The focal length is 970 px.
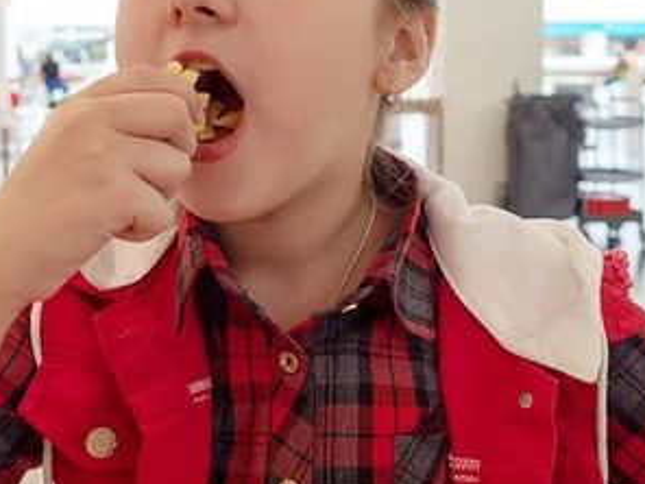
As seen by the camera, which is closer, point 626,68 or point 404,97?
point 404,97

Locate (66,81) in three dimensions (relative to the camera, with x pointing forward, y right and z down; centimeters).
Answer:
(2173, -587, -367)

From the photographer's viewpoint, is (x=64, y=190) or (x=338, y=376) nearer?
(x=64, y=190)

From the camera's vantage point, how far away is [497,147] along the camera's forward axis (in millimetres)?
6708

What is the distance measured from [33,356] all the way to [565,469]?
478 mm

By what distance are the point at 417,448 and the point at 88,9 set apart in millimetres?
26346

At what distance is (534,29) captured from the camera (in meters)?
6.64

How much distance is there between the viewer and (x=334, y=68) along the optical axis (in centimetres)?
83

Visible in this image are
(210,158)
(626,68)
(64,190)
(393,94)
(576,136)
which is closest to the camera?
(64,190)

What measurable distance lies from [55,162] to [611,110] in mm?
13549

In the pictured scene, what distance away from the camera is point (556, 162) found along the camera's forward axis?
6129 mm

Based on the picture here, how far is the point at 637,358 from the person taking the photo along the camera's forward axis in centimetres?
90

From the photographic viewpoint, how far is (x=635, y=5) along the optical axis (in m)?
23.9

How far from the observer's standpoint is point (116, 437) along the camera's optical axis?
33.1 inches

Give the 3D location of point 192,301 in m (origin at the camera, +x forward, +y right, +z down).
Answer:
(0.89, -0.12, 0.05)

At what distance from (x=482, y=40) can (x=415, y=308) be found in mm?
5930

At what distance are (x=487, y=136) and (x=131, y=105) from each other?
618 cm

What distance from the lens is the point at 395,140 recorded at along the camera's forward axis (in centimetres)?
122

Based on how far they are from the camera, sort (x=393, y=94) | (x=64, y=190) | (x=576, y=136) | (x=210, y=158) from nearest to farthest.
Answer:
(x=64, y=190) < (x=210, y=158) < (x=393, y=94) < (x=576, y=136)

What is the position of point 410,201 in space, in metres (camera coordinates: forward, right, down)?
(1.00, 0.09, -0.04)

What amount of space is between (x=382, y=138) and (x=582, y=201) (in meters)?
5.22

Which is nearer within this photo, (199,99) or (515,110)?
(199,99)

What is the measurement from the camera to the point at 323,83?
2.69ft
